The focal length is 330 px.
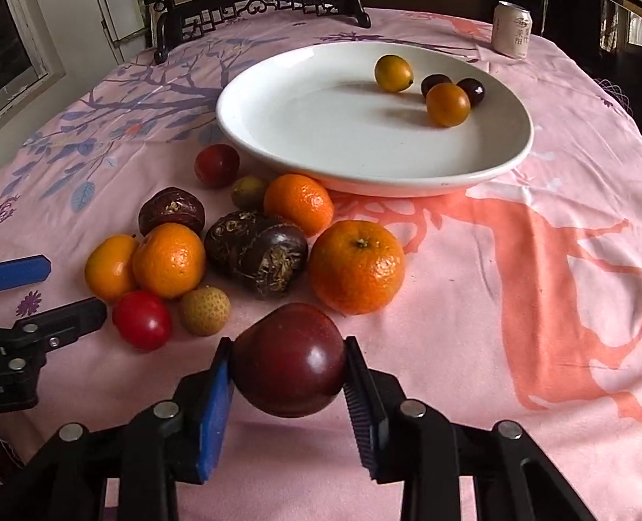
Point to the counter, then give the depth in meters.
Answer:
(564,244), 0.173 meters

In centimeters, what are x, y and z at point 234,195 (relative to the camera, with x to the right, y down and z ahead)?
(-5.2, -4.0, 19.4)

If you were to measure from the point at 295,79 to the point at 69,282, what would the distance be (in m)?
0.274

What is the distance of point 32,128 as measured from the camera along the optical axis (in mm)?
825

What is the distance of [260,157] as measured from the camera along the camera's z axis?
185mm

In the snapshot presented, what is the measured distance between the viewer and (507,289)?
0.161m

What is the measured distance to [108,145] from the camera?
0.943ft

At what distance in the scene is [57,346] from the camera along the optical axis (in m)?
0.114

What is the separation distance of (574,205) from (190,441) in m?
0.266

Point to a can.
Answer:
[513, 28]

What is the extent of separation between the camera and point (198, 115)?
0.971 ft

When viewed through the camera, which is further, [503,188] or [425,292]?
[503,188]

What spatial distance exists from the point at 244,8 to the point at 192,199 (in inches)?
21.11

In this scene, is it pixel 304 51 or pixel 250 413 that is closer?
pixel 250 413

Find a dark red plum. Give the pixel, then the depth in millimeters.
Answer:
(290, 366), 96 millimeters

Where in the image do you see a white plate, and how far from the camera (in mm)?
(295, 126), 253 mm

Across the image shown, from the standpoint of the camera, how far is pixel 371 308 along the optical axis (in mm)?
146

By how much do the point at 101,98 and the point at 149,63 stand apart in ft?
0.441

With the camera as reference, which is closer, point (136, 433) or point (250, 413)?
point (136, 433)

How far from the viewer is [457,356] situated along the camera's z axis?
5.60 inches

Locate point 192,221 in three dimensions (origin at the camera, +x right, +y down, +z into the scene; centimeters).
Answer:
(-7.2, -2.2, 17.7)
